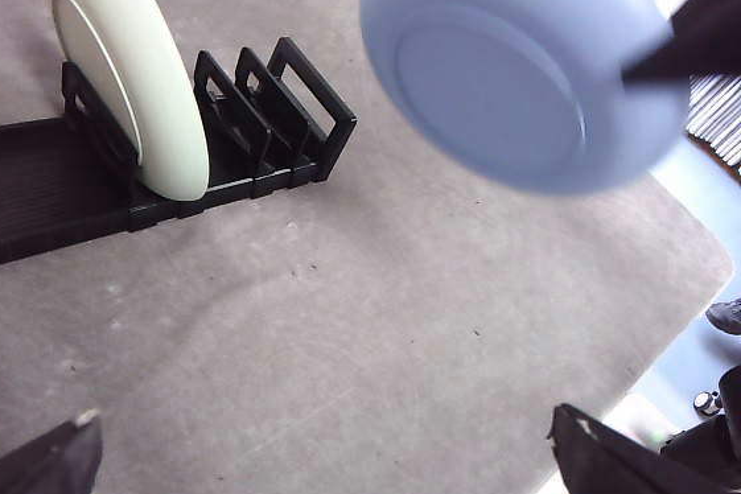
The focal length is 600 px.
the white plate located at (x=114, y=33) relative to the jaws, all three axes please
a) 124 mm right, 84 mm down, 269 mm forward
b) 124 mm right, 84 mm up, 269 mm forward
c) 124 mm left, 84 mm down, 269 mm forward
d) 124 mm left, 84 mm up, 269 mm forward
-> d
